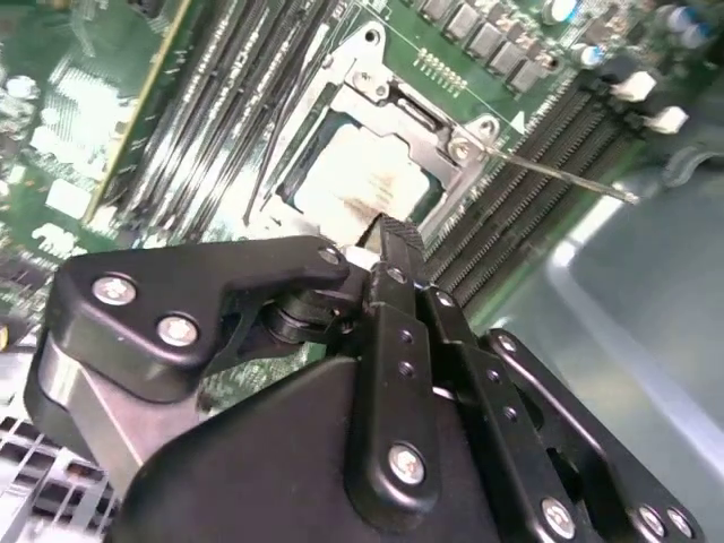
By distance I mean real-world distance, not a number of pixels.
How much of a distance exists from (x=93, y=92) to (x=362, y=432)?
0.160 m

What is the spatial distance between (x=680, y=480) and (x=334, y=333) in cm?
10.4

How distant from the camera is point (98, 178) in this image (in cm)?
17.5

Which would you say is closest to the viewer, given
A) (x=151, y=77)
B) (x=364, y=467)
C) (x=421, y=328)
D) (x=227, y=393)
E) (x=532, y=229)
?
(x=364, y=467)

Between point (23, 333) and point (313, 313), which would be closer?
point (313, 313)

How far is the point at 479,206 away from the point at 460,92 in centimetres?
4.8

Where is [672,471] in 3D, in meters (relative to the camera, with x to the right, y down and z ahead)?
(0.088, 0.057, 0.125)

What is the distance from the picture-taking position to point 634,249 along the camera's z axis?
0.176m

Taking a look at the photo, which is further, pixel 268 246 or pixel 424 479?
pixel 268 246

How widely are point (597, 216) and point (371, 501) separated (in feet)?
0.593

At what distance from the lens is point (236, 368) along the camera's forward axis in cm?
22.6

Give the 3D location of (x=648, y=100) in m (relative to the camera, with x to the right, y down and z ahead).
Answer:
(0.105, -0.062, 0.162)

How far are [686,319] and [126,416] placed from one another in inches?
6.37

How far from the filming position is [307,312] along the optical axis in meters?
0.111

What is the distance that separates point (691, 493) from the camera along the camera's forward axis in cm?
11.9

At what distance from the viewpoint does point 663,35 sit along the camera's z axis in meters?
0.166

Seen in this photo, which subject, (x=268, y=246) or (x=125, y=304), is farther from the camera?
(x=268, y=246)

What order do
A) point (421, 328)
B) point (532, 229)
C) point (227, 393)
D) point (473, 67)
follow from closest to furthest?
point (421, 328) < point (473, 67) < point (532, 229) < point (227, 393)

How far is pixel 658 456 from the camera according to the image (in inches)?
5.11

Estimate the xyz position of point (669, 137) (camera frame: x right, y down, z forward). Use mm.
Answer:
(127, -54, 181)

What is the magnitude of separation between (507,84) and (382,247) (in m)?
0.082

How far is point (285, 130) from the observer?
6.72 inches

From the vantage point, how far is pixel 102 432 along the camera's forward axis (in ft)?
0.219
